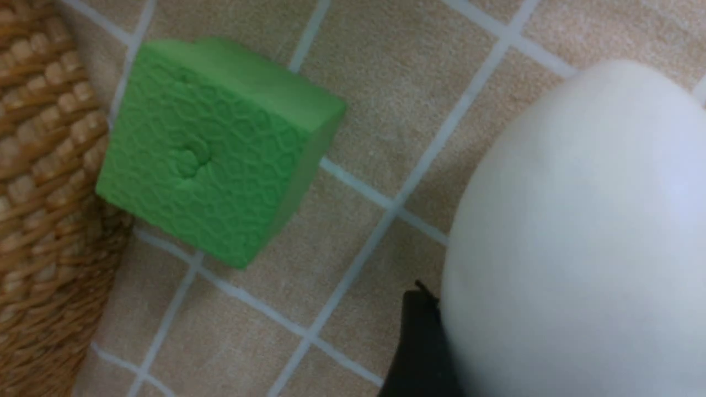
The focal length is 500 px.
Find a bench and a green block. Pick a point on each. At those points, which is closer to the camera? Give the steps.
Bench: pixel (386, 99), depth ~ 12.5 cm
Green block: pixel (215, 149), depth ~ 10.4 cm
Depths: 10.4 < 12.5
Closer to the camera: green block
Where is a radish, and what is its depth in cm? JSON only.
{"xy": [573, 231], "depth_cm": 7.9}
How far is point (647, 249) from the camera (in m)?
0.075
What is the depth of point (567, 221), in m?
0.080
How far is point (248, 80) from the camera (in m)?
0.104
